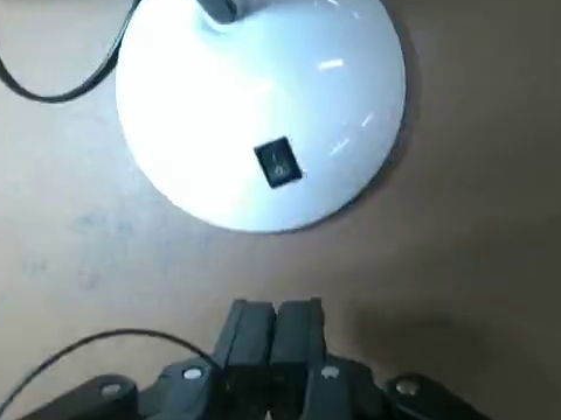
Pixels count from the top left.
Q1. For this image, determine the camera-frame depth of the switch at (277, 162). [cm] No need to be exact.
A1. About 20 cm

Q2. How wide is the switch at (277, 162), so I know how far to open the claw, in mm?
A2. About 15 mm

